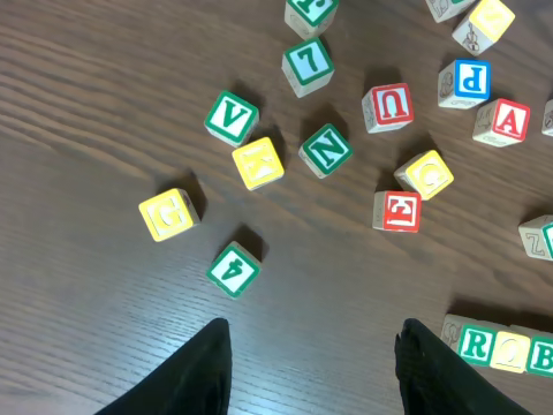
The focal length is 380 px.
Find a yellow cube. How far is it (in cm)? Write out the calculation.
Location: (256, 157)
Endpoints: (249, 144), (267, 183)
Span in the image = √((267 - 249)² + (183 - 144)²) = 43 px
Physical span ≈ 3.1 cm
Distance from the camera = focal length × physical span / span in the image = 380 × 3.1 / 43 = 27.4 cm
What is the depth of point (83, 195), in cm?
28.9
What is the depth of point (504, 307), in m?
0.33
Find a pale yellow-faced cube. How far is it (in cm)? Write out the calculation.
Location: (512, 346)
Endpoints: (507, 370), (514, 334)
Span in the image = √((514 - 507)² + (370 - 334)²) = 37 px
Physical span ≈ 3.0 cm
Distance from the camera = focal length × physical span / span in the image = 380 × 3.0 / 37 = 30.8 cm
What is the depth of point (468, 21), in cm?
29.9
